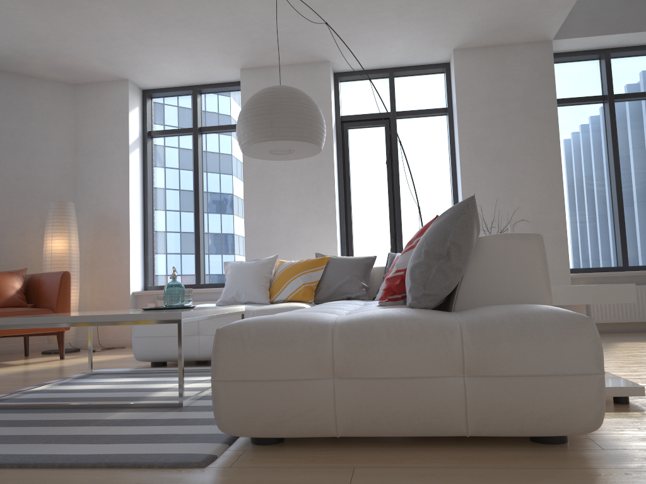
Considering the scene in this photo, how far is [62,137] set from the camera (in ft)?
20.6

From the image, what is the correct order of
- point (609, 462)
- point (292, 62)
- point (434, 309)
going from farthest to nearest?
point (292, 62)
point (434, 309)
point (609, 462)

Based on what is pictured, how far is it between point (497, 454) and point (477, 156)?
4447mm

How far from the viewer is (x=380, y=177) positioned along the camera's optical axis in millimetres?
6335

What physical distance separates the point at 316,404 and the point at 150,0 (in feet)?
13.4

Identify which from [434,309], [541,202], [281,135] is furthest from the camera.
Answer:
[541,202]

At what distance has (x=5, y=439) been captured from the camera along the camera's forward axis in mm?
2072

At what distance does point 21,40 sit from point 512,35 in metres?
4.76

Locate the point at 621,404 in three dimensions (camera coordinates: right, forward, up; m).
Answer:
(1.23, 2.32, -0.68)

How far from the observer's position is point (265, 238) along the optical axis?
5973mm

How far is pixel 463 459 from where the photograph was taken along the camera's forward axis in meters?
1.67

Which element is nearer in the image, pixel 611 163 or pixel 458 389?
pixel 458 389

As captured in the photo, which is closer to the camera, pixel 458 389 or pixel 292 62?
pixel 458 389

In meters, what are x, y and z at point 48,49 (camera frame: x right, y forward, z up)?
(-2.70, 5.51, 1.90)

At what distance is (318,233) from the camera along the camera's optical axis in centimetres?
590

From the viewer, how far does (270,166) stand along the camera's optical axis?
19.8ft

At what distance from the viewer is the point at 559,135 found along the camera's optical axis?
20.0 ft

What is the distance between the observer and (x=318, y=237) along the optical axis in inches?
232

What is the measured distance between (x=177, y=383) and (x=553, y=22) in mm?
4720

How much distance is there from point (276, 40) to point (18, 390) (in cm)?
387

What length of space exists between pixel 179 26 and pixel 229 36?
48cm

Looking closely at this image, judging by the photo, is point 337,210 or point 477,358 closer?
point 477,358

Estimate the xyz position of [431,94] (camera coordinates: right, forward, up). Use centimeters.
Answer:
(123, 633, 167)
